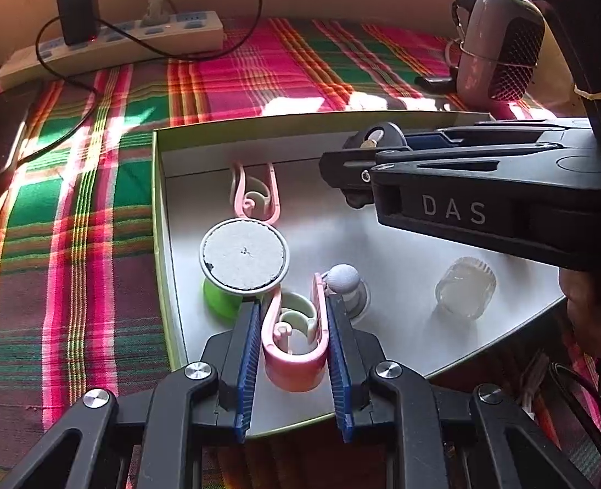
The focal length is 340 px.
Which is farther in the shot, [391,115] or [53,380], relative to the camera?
[391,115]

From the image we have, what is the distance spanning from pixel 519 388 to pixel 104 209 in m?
0.241

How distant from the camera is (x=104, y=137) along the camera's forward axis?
0.200 meters

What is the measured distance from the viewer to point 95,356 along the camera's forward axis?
0.121 m

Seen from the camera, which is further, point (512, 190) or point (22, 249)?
point (22, 249)

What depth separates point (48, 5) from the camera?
25.2 centimetres

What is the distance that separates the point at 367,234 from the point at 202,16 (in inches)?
12.25

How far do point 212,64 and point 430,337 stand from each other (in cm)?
28.9

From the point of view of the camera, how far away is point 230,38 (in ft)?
1.064

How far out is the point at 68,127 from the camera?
204 millimetres

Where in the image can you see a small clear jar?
(465, 288)

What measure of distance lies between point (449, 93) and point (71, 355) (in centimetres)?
39.2

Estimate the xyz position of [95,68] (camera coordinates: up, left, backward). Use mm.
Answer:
(172, 205, -259)

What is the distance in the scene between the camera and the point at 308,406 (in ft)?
0.410

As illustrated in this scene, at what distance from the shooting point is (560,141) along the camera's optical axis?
0.283 ft

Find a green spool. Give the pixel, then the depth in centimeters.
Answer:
(244, 258), 12.3 centimeters

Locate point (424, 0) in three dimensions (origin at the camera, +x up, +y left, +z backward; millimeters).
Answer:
(390, -207, -417)

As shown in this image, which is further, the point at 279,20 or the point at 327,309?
the point at 279,20

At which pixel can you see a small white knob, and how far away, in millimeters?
(344, 280), 137 millimeters

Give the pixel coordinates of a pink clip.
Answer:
[293, 354]

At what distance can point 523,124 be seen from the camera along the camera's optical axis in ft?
0.410
